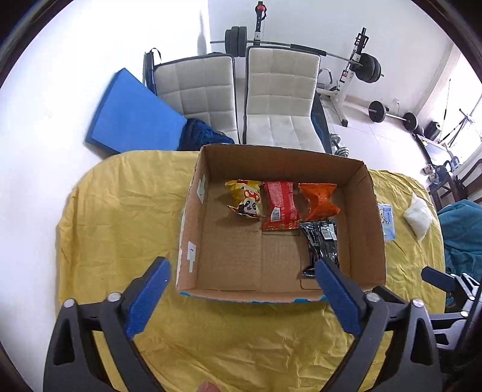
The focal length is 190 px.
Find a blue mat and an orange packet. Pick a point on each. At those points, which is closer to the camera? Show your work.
Blue mat: pixel (132, 112), depth ≈ 48.7 cm
Orange packet: pixel (317, 200), depth ≈ 33.4 cm
Compare the depths: 33.4 < 48.7
Closer to the camera: orange packet
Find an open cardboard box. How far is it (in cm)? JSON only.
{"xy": [189, 229], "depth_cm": 27.9}
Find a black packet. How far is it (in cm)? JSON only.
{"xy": [320, 241], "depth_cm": 32.7}
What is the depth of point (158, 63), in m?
0.578
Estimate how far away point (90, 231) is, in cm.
32.9
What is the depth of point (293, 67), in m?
0.720
